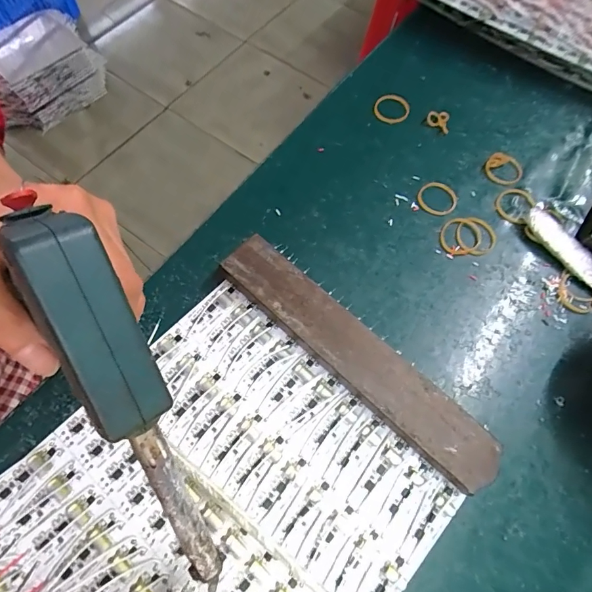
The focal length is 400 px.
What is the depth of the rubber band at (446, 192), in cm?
30.0
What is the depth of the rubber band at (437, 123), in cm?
32.3
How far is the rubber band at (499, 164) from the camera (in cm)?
30.9
